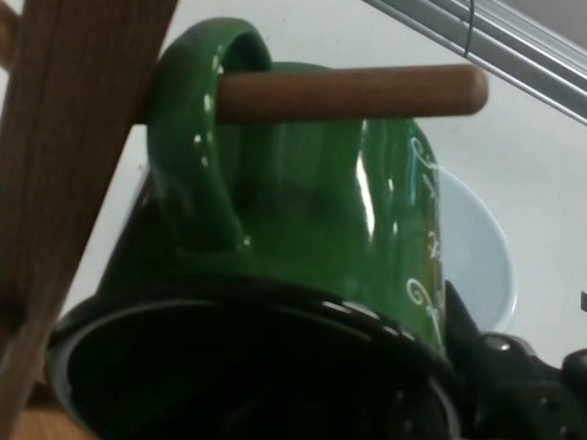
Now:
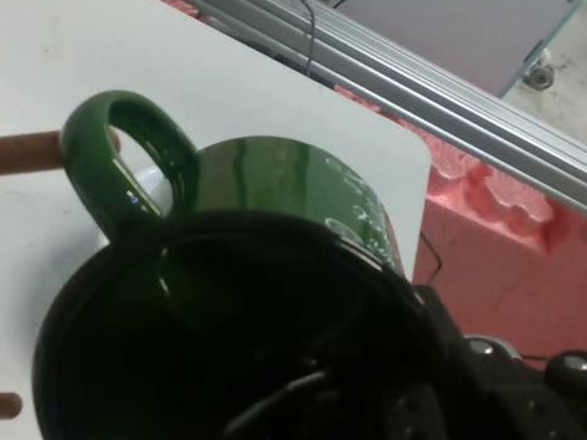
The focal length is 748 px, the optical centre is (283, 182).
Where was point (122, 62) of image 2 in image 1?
[287, 40]
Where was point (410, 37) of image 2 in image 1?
[567, 31]
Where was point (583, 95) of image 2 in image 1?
out of view
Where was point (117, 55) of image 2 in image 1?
[282, 32]
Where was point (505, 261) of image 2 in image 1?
out of view
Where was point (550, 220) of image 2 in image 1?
out of view
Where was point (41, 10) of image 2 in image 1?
out of view
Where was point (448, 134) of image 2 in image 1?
out of view
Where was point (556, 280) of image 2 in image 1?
out of view
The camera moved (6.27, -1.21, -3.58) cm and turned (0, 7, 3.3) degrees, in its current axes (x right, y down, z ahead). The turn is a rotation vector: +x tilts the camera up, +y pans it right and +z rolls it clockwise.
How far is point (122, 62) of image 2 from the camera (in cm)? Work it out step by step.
Match in image 1: (287, 40)
Lens distortion: small
Corrected for the turn = (287, 40) rotated by (0, -7, -3.3) degrees = (187, 42)
Disparity in x = 187 - 122 = 65 px
Pixels from centre = 187 - 283 = -96 px
Depth = (focal length * move right - pixels from centre * move ahead) / disparity = (748 * 6.27 - (-96) * (-3.58)) / 65 = (4689.96 - 343.68) / 65 = 4346.28 / 65 = 66.9 cm
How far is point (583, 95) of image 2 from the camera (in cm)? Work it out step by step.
Match in image 1: out of view, so can't triangulate
Depth by eye ≈ 247.5 cm
